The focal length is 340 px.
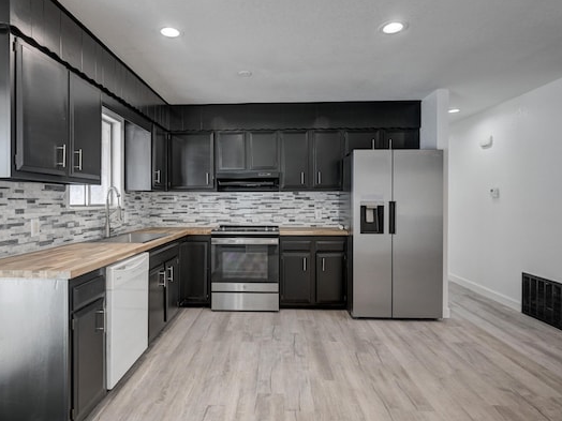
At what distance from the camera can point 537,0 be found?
2175mm

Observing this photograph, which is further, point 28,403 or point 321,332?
point 321,332

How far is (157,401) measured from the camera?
7.22 feet

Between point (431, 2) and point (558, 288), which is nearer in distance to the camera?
point (431, 2)

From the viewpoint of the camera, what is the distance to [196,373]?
2565mm

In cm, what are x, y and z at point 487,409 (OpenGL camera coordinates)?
(127, -124, -223)

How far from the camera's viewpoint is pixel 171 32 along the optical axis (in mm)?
2454

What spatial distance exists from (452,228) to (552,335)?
2430 millimetres

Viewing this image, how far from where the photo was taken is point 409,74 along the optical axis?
3.42m

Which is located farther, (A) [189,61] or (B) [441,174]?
(B) [441,174]

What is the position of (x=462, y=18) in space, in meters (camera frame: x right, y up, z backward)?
(1.22, 1.30, -2.37)

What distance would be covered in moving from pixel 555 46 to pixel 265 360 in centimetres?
345

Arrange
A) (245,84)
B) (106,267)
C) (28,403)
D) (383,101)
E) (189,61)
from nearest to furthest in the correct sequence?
(28,403) < (106,267) < (189,61) < (245,84) < (383,101)

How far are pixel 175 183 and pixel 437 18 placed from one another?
3.36m

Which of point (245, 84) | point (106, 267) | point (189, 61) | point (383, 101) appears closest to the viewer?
point (106, 267)

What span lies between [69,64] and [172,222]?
2.79 meters

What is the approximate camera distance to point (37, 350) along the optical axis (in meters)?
1.69

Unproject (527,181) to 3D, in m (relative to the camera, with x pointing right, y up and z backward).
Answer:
(2.82, 0.34, -4.11)

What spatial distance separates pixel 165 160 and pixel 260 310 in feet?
7.25

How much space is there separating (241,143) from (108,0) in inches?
97.4

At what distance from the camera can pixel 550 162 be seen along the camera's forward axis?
379 cm

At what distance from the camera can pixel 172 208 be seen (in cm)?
473

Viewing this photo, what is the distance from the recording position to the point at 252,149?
4.42 meters
